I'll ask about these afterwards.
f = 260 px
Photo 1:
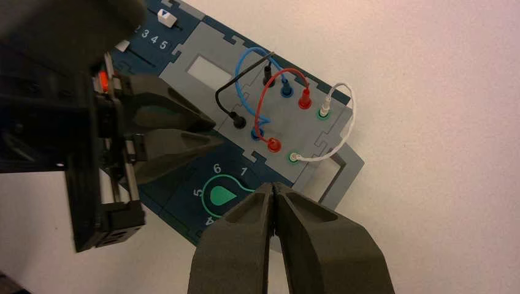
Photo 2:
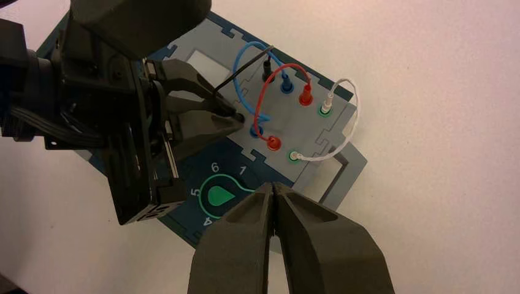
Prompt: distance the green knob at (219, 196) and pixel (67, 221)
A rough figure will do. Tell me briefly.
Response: ~27 centimetres

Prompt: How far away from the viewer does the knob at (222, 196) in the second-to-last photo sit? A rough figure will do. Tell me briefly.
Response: 25 centimetres from the camera.

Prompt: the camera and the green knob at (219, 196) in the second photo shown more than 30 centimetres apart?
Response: no

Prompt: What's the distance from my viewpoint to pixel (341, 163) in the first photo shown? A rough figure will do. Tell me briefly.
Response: Roughly 27 centimetres from the viewpoint.

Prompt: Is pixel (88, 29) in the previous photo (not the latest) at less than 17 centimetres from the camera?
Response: yes

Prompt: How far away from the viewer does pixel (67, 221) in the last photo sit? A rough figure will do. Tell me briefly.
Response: Maybe 36 centimetres.

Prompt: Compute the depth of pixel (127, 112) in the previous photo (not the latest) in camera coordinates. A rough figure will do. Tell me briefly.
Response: Approximately 19 centimetres.

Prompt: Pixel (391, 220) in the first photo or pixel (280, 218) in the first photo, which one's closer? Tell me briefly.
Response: Pixel (280, 218) in the first photo is closer.

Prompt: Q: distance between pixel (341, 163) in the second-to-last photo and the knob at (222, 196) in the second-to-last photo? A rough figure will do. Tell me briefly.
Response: Roughly 13 centimetres in a straight line.

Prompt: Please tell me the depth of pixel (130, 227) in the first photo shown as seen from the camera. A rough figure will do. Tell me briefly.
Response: Somewhere near 14 centimetres.

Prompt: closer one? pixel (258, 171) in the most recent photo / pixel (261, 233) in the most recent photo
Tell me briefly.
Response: pixel (261, 233) in the most recent photo

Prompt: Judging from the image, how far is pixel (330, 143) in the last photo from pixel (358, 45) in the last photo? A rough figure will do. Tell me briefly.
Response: Somewhere around 18 centimetres.

